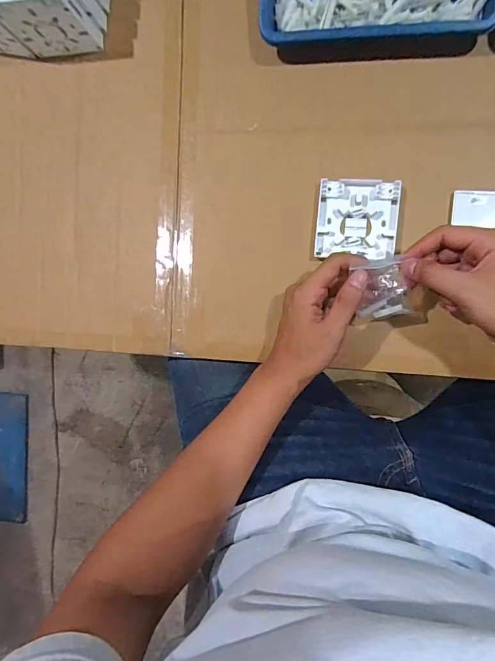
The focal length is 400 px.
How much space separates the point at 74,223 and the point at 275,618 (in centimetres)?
48.2

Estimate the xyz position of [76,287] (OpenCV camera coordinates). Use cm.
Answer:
(-21.8, -5.4, 51.9)

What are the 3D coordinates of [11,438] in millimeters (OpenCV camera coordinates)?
(-796, 367, 1374)

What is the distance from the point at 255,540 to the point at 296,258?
0.303 metres

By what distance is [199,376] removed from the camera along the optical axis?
505 mm

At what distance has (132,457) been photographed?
1309 mm

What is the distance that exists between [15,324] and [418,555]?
52.5cm

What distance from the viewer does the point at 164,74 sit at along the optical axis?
0.489 m

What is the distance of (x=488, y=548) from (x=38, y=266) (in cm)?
57.6

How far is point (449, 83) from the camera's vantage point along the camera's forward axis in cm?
41.6

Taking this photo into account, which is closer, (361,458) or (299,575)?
(299,575)

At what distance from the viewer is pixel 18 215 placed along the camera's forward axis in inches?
20.99

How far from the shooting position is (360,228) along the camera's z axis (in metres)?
0.444

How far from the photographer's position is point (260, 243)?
1.549ft

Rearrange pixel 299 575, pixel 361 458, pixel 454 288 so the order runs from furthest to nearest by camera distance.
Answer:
pixel 361 458, pixel 454 288, pixel 299 575

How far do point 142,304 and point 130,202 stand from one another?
0.419 feet

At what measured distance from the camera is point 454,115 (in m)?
0.426

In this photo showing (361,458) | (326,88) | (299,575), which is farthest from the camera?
(326,88)

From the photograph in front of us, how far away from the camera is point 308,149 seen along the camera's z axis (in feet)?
1.471

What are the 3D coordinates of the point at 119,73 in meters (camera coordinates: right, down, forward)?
(-0.155, -0.311, 0.500)

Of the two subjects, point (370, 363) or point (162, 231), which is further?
point (162, 231)

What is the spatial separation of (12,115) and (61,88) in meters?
0.076

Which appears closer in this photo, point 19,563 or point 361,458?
point 361,458
